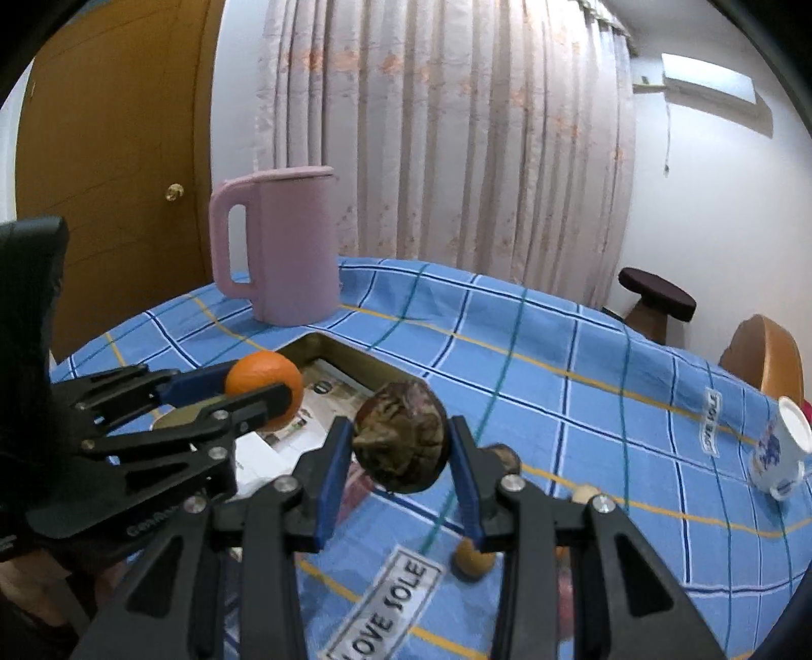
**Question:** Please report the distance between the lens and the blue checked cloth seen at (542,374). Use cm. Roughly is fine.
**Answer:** 34cm

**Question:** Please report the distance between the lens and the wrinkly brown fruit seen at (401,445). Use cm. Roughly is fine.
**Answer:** 10cm

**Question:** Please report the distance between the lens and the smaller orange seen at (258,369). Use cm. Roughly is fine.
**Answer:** 16cm

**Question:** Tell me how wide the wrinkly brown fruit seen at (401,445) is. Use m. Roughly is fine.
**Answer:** 0.03m

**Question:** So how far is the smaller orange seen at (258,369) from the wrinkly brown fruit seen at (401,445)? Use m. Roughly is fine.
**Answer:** 0.10m

